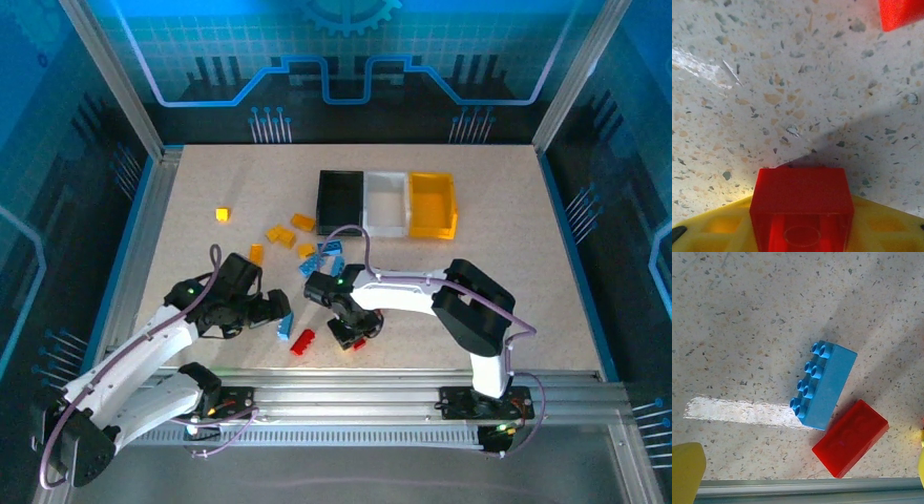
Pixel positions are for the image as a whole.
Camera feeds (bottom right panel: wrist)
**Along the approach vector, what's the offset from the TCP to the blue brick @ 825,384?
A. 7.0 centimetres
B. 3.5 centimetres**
A.

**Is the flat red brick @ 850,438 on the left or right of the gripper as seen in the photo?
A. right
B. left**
A.

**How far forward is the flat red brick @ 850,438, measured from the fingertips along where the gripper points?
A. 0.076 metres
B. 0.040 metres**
A.

